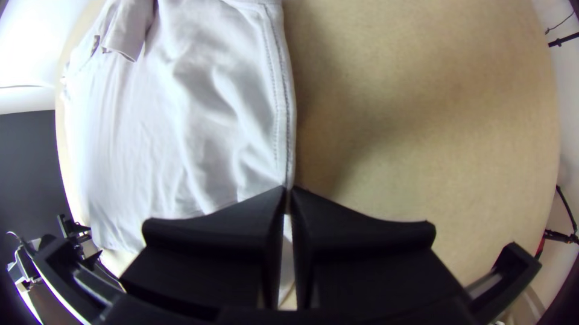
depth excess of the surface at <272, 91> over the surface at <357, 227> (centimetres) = 8.4
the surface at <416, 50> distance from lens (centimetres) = 11.2
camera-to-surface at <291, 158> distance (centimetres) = 12.0
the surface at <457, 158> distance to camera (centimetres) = 11.1
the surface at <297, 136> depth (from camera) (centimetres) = 14.2
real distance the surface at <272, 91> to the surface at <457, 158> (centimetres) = 13.9
